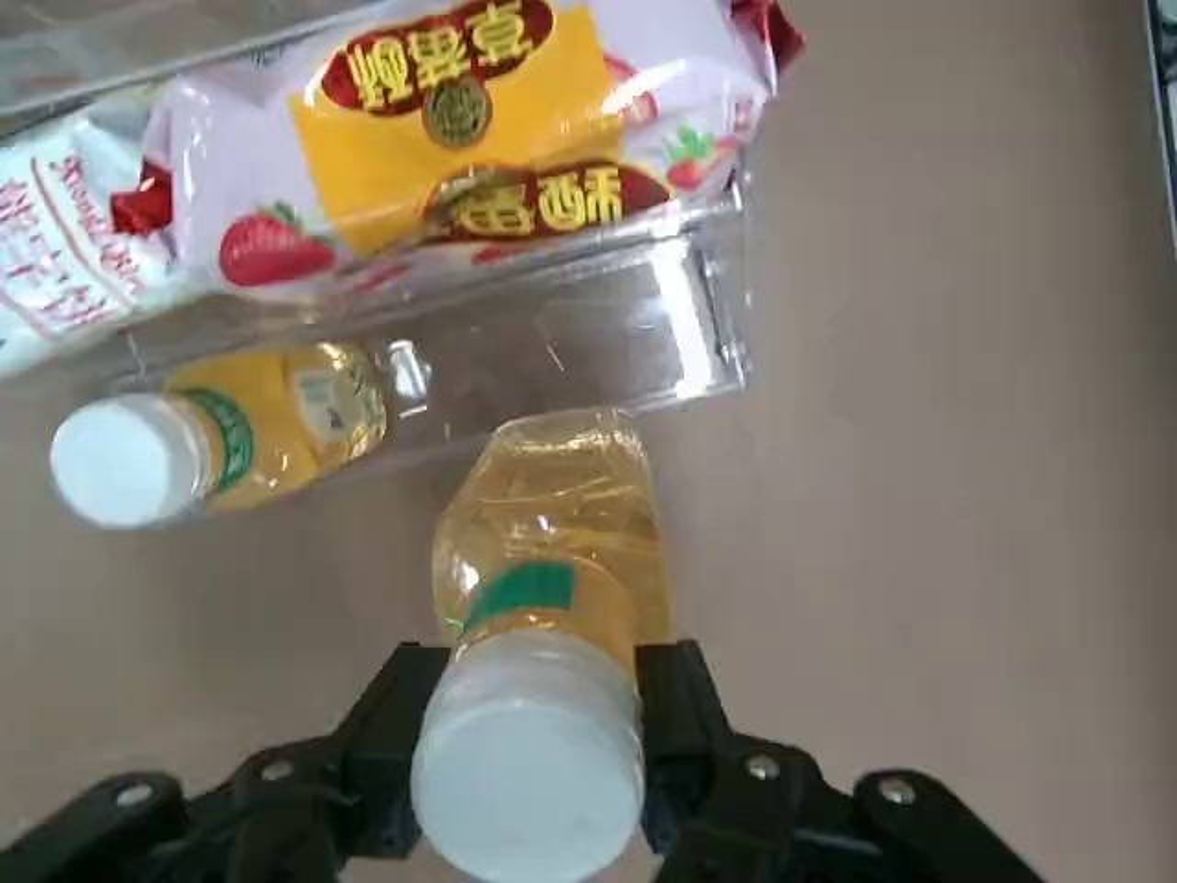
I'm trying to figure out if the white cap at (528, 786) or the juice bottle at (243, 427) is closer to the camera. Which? Closer: the white cap
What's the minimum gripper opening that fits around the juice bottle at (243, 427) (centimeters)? Looks like 5.5 cm.
